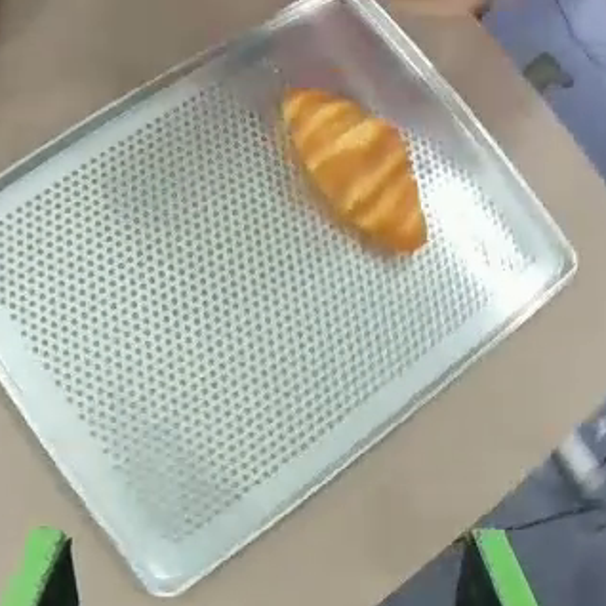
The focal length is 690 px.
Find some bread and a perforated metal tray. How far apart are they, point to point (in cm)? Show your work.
Bread: at (351, 151), depth: about 45.7 cm
Perforated metal tray: at (202, 349), depth: about 47.0 cm
Gap across the image: about 16.9 cm
Depth gap = 47.0 - 45.7 = 1.3 cm
Total distance = sqrt(gap across the image^2 + depth gap^2) = sqrt(16.9^2 + 1.3^2) = 16.9 cm
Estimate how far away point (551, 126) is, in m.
0.543
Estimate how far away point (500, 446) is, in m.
0.497
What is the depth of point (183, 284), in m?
0.475
